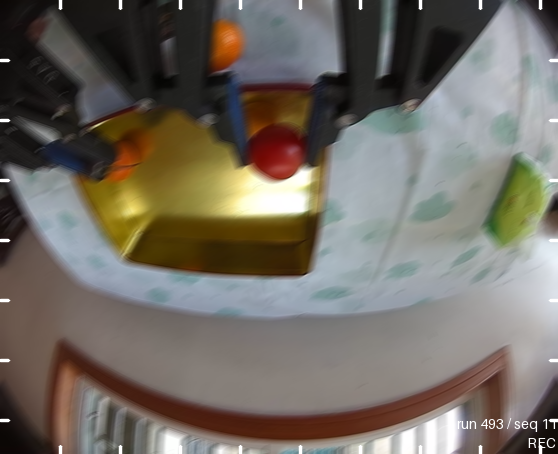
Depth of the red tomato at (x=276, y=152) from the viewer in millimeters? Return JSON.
{"answer_mm": 102}
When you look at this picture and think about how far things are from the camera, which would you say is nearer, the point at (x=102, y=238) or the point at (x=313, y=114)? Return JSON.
{"answer": "point at (x=313, y=114)"}
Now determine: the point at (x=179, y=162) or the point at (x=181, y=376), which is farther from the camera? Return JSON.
{"answer": "point at (x=181, y=376)"}
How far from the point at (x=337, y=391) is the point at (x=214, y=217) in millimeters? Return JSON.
{"answer_mm": 467}
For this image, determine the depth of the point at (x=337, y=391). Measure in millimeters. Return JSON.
{"answer_mm": 359}
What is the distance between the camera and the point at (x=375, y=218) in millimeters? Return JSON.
{"answer_mm": 225}
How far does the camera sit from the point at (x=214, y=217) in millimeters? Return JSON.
{"answer_mm": 232}
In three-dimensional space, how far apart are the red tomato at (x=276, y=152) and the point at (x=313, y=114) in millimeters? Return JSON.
{"answer_mm": 29}
